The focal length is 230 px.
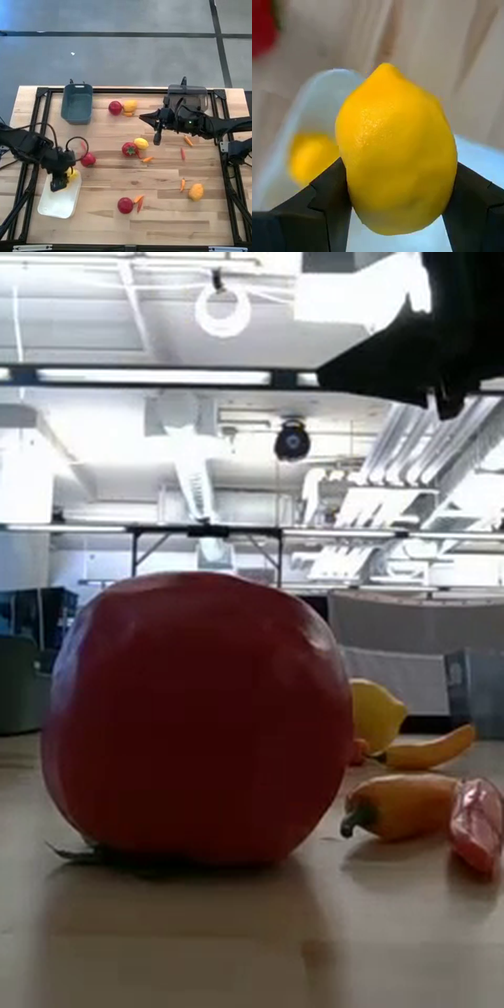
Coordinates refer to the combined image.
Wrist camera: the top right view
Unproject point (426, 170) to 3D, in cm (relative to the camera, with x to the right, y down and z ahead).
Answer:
(1.6, 1.5, 7.5)

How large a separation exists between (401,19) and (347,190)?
0.199 m

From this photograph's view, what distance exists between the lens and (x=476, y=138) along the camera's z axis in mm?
289

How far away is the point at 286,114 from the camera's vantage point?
0.206 meters

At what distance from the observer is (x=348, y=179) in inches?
3.10

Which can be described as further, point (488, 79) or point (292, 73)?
point (488, 79)

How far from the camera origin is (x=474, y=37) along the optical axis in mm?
263

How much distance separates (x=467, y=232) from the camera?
0.073 m

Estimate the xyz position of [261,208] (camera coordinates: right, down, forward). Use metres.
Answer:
(-0.107, 0.075, 0.204)

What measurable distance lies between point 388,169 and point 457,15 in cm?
23.9

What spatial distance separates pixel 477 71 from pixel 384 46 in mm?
123

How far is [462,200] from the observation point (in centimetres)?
7.6

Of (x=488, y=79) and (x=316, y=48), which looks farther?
(x=488, y=79)

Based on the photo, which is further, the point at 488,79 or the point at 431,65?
the point at 488,79

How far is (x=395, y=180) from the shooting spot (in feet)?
0.243

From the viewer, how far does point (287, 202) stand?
0.062 metres
